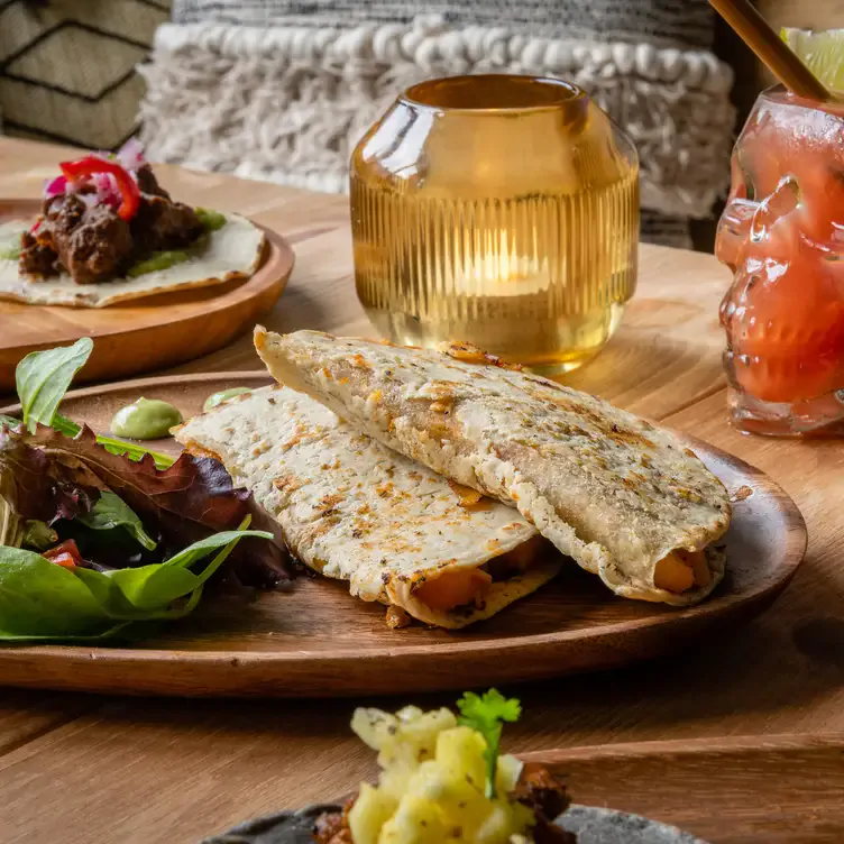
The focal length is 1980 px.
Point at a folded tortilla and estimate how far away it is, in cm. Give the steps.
Pixel: (531, 455)
Endpoints: (258, 327), (723, 552)
Size in pixels = sqrt((723 - 258)^2 + (552 - 327)^2) = 517 px
True size: about 15.2 cm
Distance = focal length * true size / size in pixels = 1980 * 15.2 / 517 = 58.2 cm
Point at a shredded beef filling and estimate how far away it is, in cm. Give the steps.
Pixel: (106, 235)
Endpoints: (20, 255), (195, 212)
Size in pixels = sqrt((195 - 20)^2 + (255 - 212)^2) = 180 px
True size: about 7.9 cm
Distance = focal length * true size / size in pixels = 1980 * 7.9 / 180 = 86.9 cm
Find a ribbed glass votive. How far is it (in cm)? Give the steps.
Pixel: (497, 219)
Endpoints: (372, 129), (621, 311)
Size in pixels = sqrt((621 - 372)^2 + (311 - 129)^2) = 308 px
True size: about 11.3 cm
Distance = focal length * true size / size in pixels = 1980 * 11.3 / 308 = 72.6 cm
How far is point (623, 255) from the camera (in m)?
0.747
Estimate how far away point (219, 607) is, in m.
0.570
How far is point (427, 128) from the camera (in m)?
0.715
